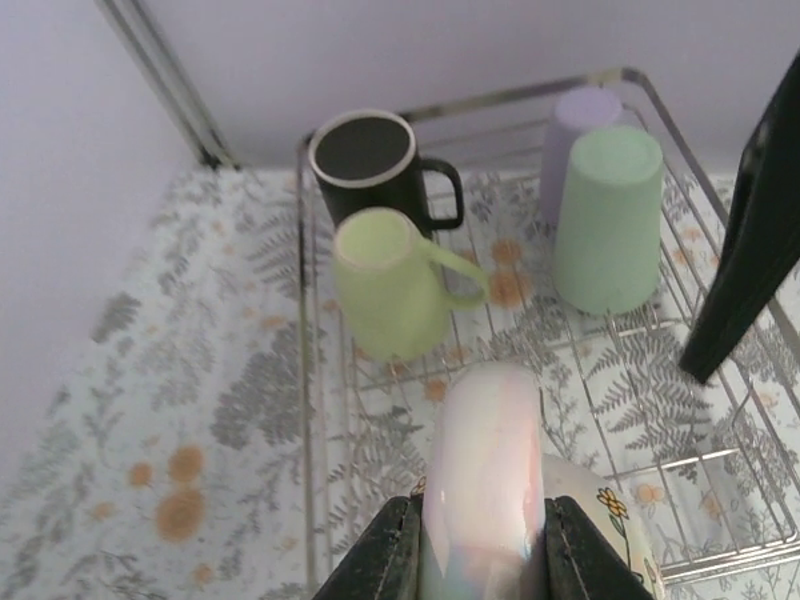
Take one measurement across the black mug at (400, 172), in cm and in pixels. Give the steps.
Physical size ≈ 11.1 cm
Edges: (314, 172), (456, 172)
Size in the image = 456 - 314 = 142 px
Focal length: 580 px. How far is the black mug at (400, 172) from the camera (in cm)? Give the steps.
Depth = focal length · physical size / size in the image = 580 · 11.1 / 142 = 45.3 cm
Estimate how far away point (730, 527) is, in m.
0.398
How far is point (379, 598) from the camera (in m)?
0.062
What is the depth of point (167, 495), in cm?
45.5
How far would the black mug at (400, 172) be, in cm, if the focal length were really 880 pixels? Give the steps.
Depth = focal length · physical size / size in the image = 880 · 11.1 / 142 = 68.8 cm
